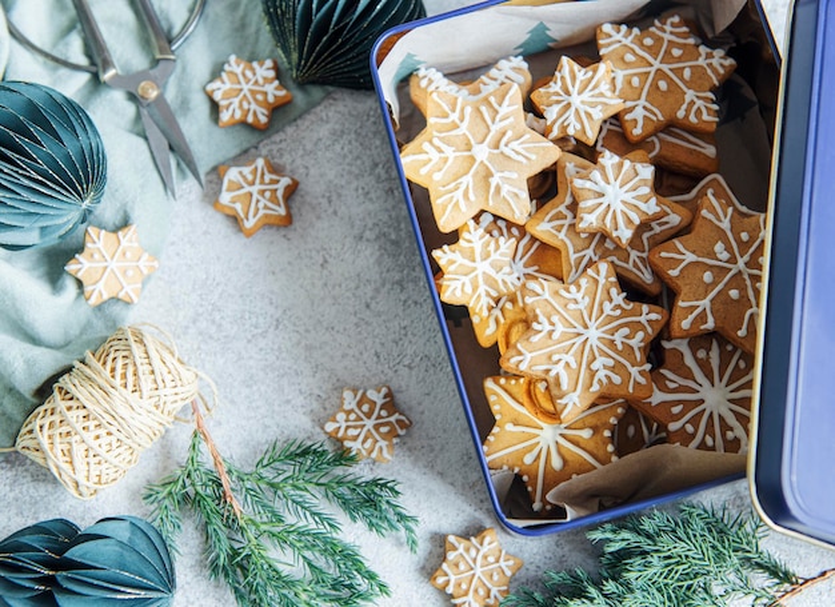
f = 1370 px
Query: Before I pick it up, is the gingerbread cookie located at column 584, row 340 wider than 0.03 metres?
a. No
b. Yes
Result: b
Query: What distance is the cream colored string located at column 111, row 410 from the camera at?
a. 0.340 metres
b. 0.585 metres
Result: b
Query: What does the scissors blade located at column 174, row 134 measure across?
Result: 0.008 metres.
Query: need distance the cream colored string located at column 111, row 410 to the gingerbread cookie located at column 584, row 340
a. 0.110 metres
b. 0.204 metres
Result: b
